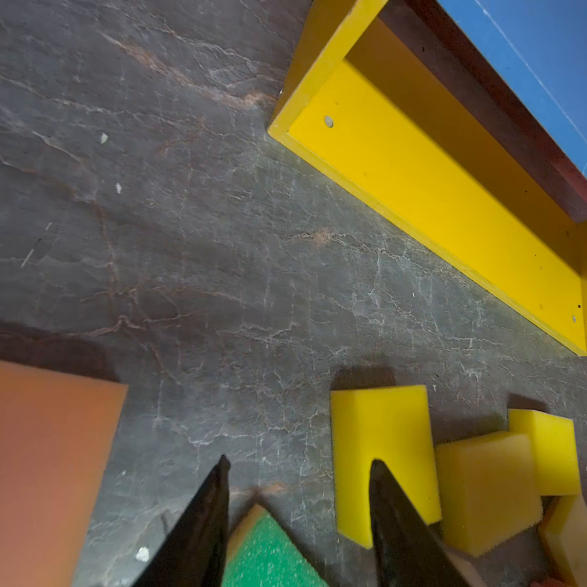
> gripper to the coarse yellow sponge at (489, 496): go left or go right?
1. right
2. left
1
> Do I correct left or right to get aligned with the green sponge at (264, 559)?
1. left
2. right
1
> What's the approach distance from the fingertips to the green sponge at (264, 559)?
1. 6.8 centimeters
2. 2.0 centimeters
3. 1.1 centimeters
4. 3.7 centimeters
4
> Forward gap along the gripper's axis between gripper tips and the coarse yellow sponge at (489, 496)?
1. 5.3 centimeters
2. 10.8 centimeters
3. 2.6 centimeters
2
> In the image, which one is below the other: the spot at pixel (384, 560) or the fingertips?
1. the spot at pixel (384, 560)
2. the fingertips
1
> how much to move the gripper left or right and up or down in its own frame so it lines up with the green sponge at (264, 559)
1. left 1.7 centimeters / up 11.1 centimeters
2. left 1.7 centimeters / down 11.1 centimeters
2
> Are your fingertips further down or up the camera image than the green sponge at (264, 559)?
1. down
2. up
2
